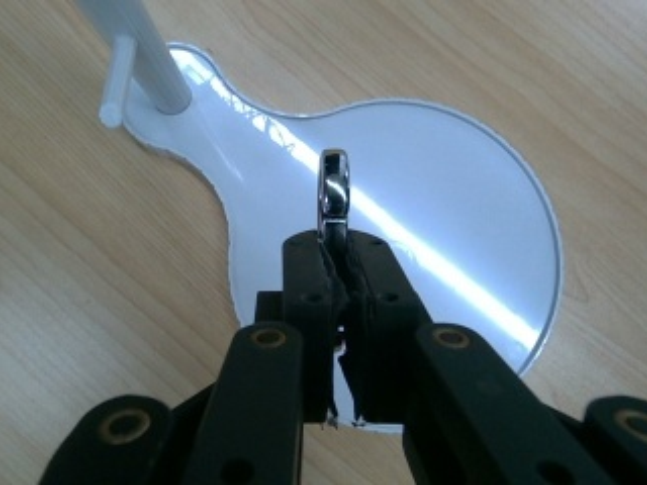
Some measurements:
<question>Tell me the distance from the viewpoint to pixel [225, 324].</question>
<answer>Pixel [225, 324] sits about 231 mm away.</answer>
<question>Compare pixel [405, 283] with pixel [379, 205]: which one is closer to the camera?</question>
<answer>Pixel [405, 283] is nearer.</answer>
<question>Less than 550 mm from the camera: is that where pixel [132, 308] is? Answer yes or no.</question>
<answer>yes</answer>
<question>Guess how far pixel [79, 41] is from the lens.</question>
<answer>I'd estimate 237 mm.</answer>
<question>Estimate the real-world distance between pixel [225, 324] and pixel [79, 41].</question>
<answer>I get 178 mm.</answer>
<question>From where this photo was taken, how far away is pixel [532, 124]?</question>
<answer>That's 247 mm.</answer>
